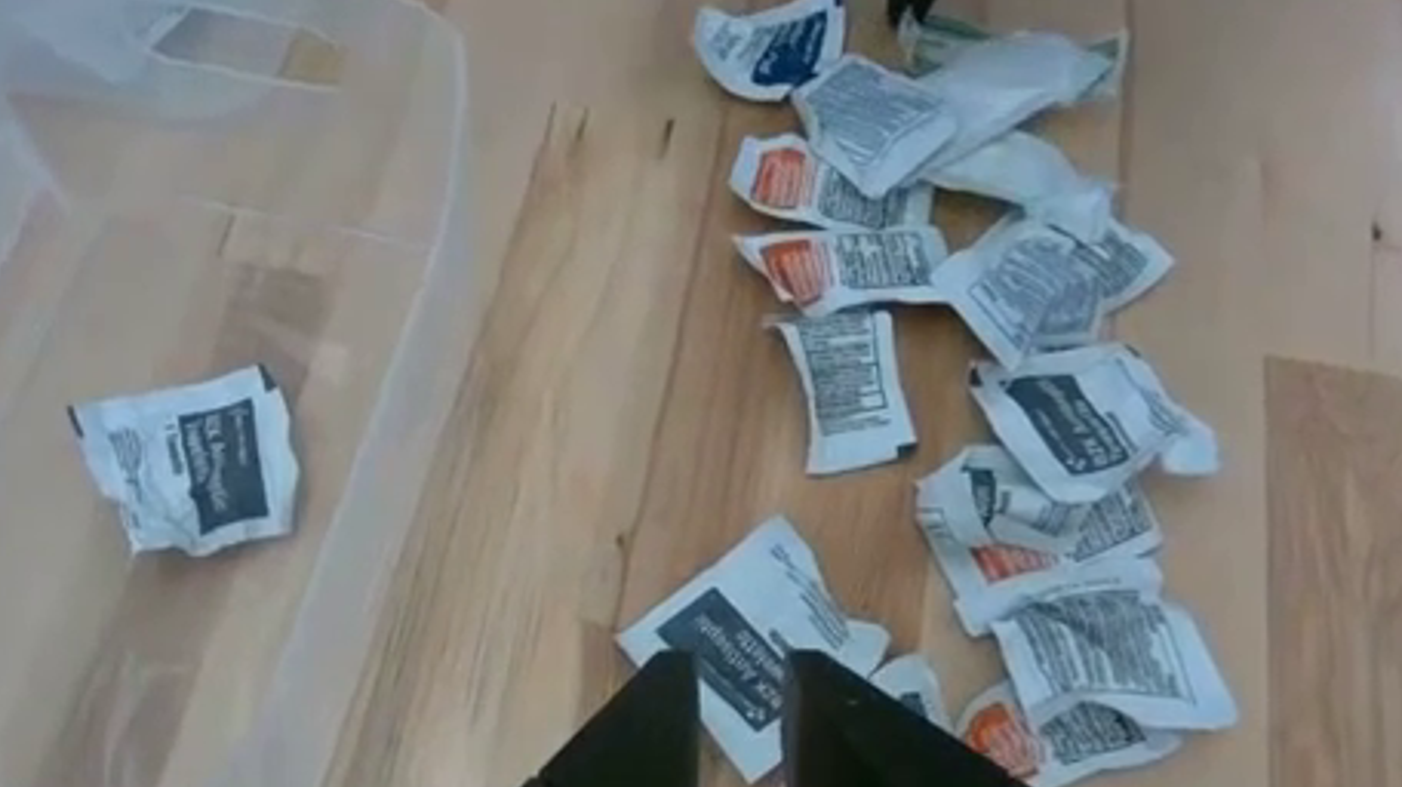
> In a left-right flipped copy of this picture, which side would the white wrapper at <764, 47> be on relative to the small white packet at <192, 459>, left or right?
left
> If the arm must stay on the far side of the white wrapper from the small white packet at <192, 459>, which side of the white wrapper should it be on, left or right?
right
